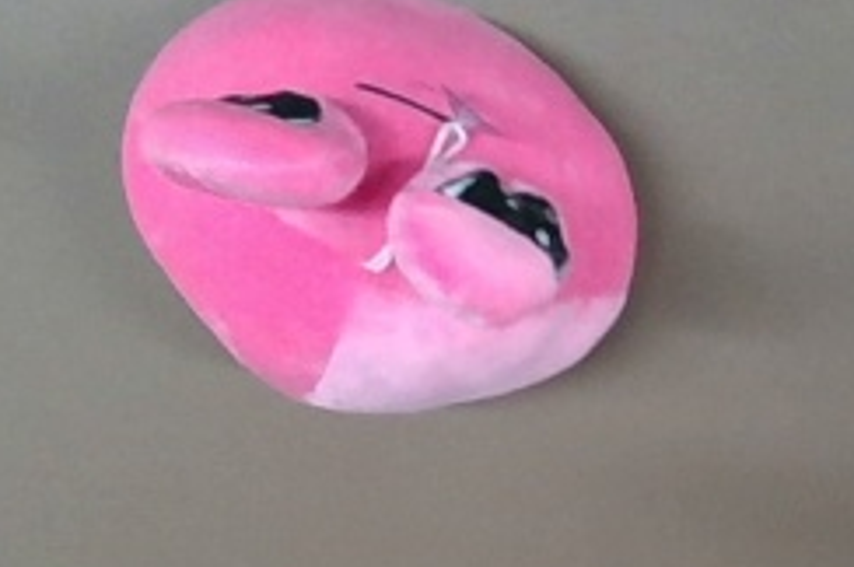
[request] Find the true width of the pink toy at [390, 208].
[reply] 17.4 cm
